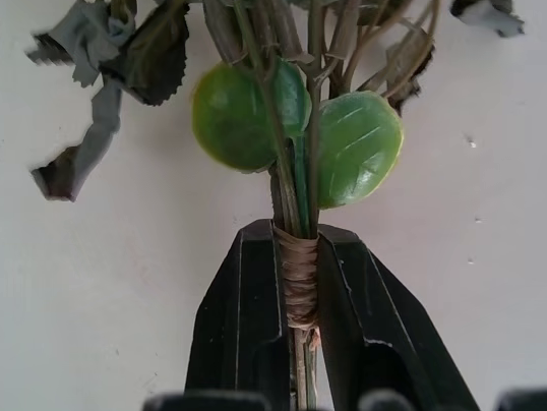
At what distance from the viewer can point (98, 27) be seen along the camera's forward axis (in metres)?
0.099

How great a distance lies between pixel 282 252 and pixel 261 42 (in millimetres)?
45

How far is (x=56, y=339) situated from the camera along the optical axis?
15.1cm

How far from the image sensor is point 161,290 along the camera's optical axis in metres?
0.147

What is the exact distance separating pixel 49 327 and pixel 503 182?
17.2 cm

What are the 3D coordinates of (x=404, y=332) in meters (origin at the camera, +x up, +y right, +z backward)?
(-0.021, 0.021, -0.066)

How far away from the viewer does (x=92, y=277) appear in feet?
0.483

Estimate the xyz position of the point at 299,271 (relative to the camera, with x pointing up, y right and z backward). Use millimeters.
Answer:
(-15, 6, -90)

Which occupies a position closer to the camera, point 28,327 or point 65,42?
point 65,42

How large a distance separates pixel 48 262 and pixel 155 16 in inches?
3.94

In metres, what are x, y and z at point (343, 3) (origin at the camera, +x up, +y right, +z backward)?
(0.042, 0.015, -0.083)

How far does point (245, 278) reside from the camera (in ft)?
0.241

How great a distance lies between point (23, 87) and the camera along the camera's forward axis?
0.438ft

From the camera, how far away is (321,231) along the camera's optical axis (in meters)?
0.092

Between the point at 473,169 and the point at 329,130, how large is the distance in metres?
0.072

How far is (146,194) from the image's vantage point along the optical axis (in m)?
0.138

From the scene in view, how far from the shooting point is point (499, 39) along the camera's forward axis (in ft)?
0.397

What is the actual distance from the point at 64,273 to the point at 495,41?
6.51 inches

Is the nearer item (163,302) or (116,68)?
(116,68)

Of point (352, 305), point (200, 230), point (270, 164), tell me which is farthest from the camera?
point (200, 230)

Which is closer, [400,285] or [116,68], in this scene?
[400,285]

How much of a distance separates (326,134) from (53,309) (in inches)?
4.98

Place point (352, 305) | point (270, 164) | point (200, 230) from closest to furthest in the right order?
1. point (352, 305)
2. point (270, 164)
3. point (200, 230)
